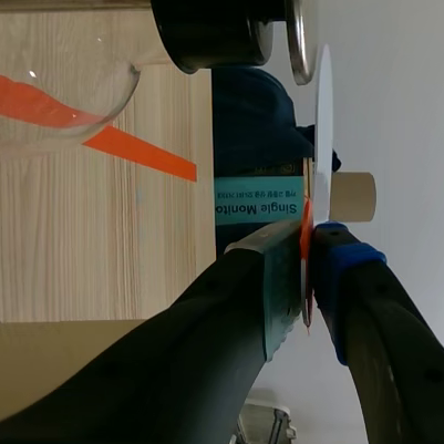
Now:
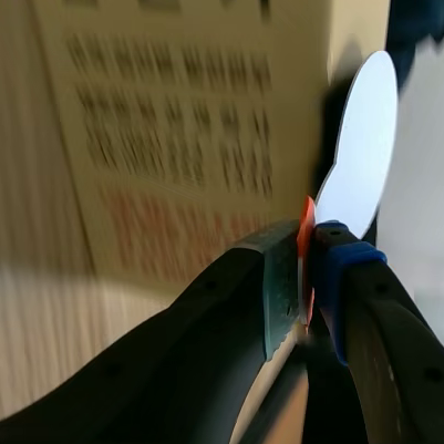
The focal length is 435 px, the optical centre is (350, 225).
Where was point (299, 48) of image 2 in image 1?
out of view
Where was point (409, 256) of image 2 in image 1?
[343, 431]
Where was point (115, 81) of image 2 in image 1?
out of view
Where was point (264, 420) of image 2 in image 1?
out of view
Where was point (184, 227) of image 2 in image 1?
out of view
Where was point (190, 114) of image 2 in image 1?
out of view
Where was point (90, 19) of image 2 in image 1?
out of view
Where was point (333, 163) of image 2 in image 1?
moved
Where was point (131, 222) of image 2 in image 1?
out of view
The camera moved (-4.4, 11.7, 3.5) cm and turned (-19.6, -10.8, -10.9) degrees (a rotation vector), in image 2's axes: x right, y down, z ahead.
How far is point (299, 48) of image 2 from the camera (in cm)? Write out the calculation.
Match in image 1: out of view, so can't triangulate
Depth ~ 12.4 cm
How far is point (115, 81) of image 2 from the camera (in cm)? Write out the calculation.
Match in image 1: out of view, so can't triangulate
Depth ~ 14.3 cm
